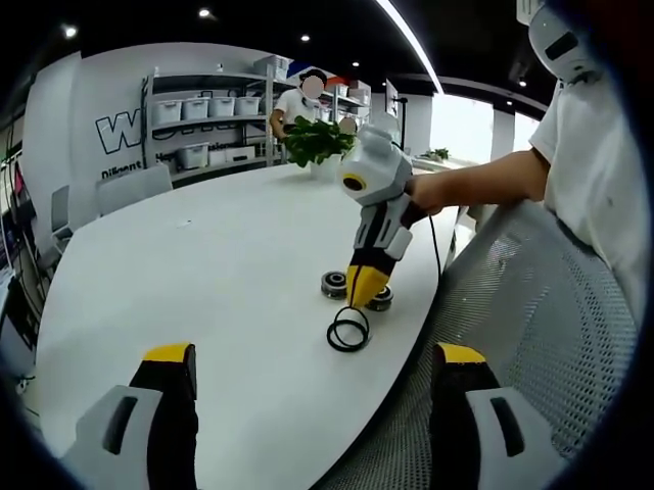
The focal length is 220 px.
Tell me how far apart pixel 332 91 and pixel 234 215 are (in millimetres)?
3758

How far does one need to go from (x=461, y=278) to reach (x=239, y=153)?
107.56 inches

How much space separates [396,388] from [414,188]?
9.04 inches

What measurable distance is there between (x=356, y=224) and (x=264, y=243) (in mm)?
227

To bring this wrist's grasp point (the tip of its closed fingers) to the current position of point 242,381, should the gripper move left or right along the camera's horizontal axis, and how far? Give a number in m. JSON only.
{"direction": "left", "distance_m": 0.082}

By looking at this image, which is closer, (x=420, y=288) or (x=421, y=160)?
(x=420, y=288)

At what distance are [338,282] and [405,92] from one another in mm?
6307

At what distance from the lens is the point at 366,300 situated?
22.4 cm

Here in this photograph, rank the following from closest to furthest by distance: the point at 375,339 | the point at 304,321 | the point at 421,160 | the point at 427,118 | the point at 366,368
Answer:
the point at 366,368 < the point at 375,339 < the point at 304,321 < the point at 421,160 < the point at 427,118

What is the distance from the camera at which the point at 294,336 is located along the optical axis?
230 mm

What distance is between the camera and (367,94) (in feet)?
13.017

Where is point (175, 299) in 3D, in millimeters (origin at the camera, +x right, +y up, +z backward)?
(-220, -76, -262)

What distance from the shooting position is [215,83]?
1789 millimetres

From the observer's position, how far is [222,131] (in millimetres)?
2360

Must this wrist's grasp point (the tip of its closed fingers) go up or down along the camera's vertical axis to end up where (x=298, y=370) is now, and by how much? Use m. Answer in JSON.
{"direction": "down", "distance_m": 0.063}

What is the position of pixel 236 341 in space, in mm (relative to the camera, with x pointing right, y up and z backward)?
(-98, -105, -216)

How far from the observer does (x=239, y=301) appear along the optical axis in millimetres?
274

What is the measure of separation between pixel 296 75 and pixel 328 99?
78.9 cm

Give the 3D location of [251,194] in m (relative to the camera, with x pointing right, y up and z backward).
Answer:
(-0.260, 0.199, -0.749)

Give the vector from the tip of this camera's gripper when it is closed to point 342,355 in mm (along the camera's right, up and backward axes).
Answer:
(18, -55, -93)

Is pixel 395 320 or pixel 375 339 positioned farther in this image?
pixel 395 320

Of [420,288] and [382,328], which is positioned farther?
[420,288]

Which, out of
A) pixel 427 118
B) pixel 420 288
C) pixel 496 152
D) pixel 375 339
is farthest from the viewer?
pixel 427 118

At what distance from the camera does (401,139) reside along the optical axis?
6.476 feet

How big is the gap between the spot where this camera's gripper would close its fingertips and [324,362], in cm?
10.3

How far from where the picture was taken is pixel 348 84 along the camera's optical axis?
3873 millimetres

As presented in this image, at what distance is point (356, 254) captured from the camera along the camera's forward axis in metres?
0.255
